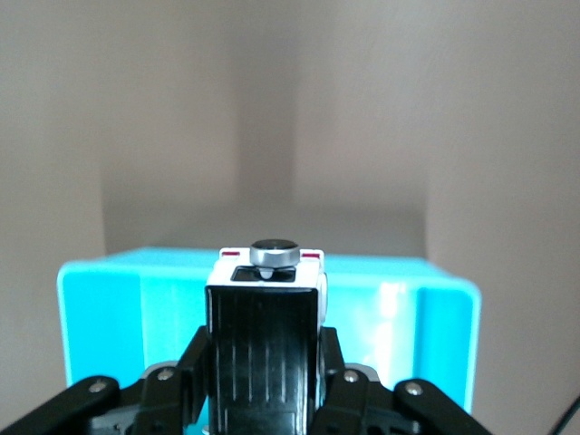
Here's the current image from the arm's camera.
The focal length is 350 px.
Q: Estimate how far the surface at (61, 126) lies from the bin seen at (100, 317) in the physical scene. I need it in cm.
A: Around 20.5cm, point to point.
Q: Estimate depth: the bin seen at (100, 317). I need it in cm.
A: About 31.3cm.
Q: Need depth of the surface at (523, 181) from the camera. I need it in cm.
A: Looks like 31.7cm.
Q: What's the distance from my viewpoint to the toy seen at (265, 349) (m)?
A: It's roughly 0.122m from the lens.
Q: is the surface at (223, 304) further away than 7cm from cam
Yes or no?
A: yes
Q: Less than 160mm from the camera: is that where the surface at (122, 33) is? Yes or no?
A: no
